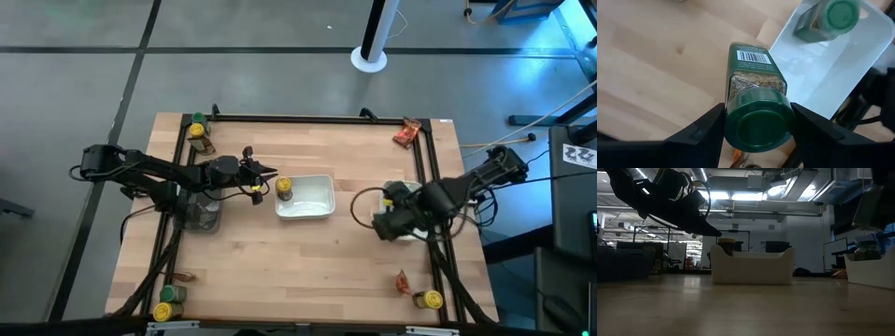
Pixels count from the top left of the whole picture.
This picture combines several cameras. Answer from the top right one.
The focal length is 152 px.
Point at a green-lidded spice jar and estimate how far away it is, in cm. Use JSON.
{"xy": [755, 88], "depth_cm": 9.3}
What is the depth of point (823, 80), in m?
0.30
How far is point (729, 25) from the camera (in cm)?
28.3
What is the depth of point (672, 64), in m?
0.30
